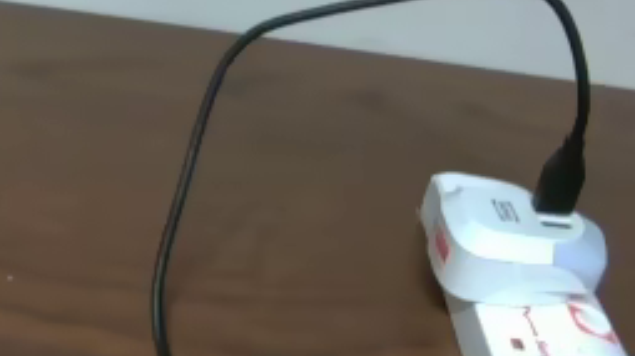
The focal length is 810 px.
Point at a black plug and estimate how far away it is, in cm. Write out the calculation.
Pixel: (559, 190)
Edge pixels: (550, 213), (575, 135)
Size in pixels = sqrt((575 - 550)**2 + (213 - 135)**2) = 82 px
True size ~ 3.5 cm
Distance = focal length * true size / size in pixels = 810 * 3.5 / 82 = 34.6 cm
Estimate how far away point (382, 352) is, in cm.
34.7
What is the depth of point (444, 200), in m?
0.358
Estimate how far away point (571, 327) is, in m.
0.335
